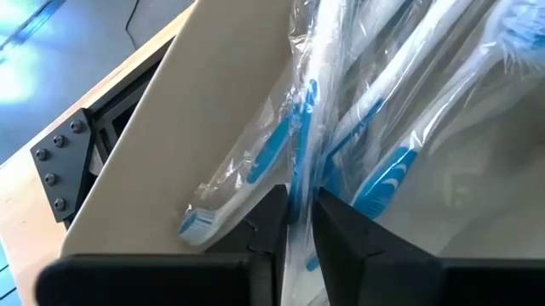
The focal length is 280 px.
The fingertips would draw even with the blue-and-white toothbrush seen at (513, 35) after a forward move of 21 millimetres.
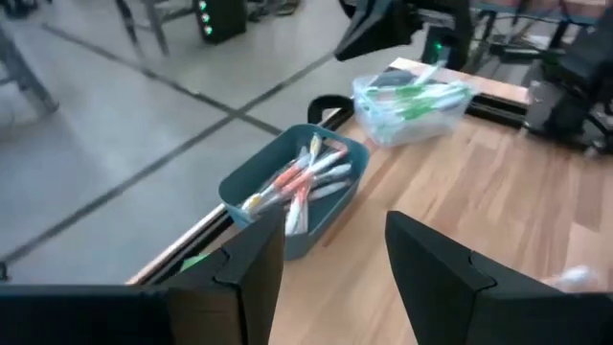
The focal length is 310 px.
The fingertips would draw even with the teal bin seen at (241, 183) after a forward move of 320 millimetres.
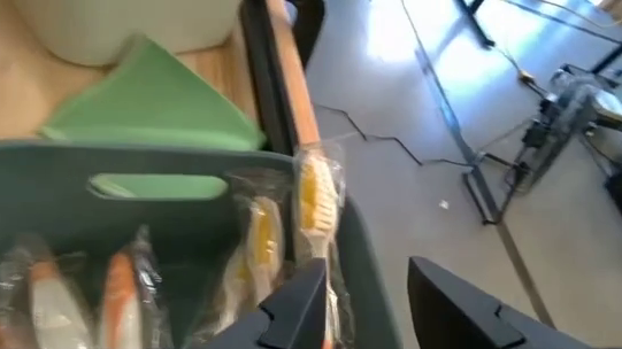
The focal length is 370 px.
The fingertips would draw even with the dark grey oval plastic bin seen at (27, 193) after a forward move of 17 millimetres.
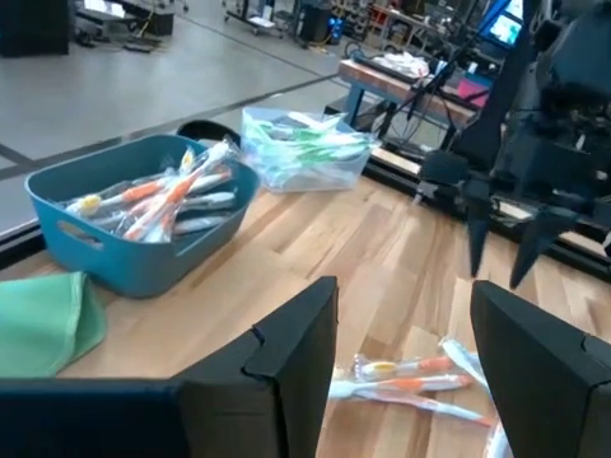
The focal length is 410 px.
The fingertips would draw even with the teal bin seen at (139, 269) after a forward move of 229 millimetres.
